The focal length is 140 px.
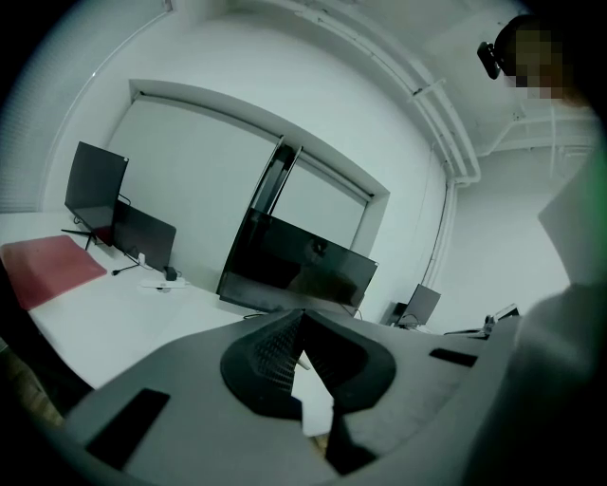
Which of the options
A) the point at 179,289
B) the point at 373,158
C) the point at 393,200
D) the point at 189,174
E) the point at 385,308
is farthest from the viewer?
the point at 385,308

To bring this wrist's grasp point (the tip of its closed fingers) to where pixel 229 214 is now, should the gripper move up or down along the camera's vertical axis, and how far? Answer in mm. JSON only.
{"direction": "up", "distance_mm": 205}

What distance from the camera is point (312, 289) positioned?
56.7 cm

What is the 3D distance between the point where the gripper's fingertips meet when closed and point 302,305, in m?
0.507

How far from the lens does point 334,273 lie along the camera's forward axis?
57.9cm

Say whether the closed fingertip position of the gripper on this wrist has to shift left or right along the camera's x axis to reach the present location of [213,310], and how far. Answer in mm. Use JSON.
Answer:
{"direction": "left", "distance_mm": 385}

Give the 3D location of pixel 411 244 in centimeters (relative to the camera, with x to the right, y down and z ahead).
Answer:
(101.4, 3.4, 115.6)

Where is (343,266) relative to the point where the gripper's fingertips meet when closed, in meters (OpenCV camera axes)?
(0.166, 0.054, 0.474)

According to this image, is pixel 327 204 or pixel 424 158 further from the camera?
pixel 424 158

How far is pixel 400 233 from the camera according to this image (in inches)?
42.29

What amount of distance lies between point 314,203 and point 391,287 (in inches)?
38.44

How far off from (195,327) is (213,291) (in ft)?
1.463

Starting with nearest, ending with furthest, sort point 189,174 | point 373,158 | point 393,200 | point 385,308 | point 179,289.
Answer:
point 179,289 < point 189,174 < point 373,158 < point 393,200 < point 385,308

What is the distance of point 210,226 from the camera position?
0.752 metres

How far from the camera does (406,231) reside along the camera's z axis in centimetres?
110.1

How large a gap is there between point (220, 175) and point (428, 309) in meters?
2.026

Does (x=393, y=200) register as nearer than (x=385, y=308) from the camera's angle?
Yes

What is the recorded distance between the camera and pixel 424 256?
1292mm

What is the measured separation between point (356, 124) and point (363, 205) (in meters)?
0.632

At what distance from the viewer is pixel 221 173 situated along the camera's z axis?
0.738m

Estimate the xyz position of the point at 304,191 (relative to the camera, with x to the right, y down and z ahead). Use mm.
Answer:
(18, -344, 968)

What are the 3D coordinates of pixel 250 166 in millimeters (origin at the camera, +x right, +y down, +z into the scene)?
(-312, -451, 791)

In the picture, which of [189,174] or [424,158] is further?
[424,158]

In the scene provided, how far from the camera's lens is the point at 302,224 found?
992 mm

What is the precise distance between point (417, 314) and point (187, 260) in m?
1.832

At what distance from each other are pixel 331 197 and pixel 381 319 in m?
1.184

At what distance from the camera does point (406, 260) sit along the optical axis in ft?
3.793
